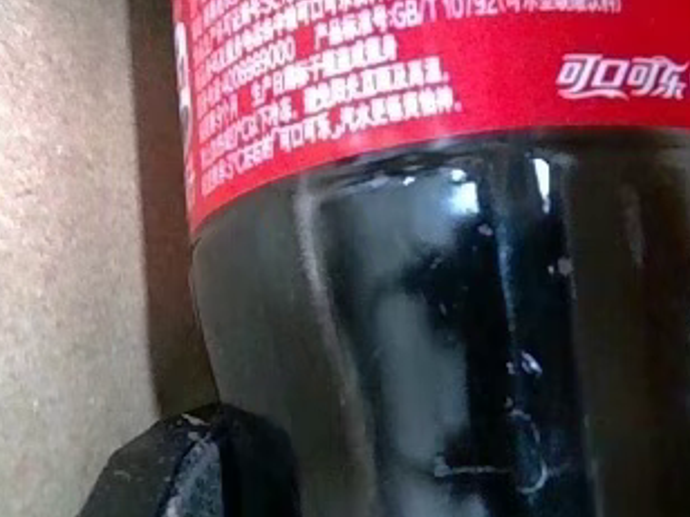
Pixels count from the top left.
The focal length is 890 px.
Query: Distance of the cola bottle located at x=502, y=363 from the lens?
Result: 7.5cm
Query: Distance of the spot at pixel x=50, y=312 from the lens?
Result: 9.9cm
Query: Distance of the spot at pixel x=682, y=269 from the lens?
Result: 7.8cm
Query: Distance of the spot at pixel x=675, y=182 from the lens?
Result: 7.8cm
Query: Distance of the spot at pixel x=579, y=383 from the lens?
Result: 7.5cm
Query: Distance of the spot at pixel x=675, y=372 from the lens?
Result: 7.6cm
